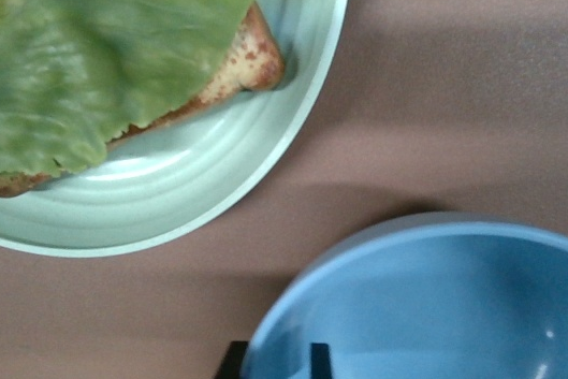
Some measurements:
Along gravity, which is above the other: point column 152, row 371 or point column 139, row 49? point column 139, row 49
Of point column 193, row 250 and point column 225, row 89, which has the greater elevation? point column 225, row 89
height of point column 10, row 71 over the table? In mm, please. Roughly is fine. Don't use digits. forty-five millimetres
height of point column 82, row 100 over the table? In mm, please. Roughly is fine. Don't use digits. forty-three millimetres
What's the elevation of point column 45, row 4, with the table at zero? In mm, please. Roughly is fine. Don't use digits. forty millimetres
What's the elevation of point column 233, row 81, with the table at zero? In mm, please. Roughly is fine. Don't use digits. twenty-five millimetres
